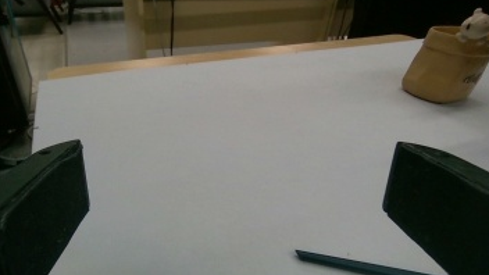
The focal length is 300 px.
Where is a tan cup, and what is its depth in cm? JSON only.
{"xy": [448, 65], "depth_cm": 34.7}
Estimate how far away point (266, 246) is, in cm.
18.8
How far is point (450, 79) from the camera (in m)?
0.351
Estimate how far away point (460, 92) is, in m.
0.359
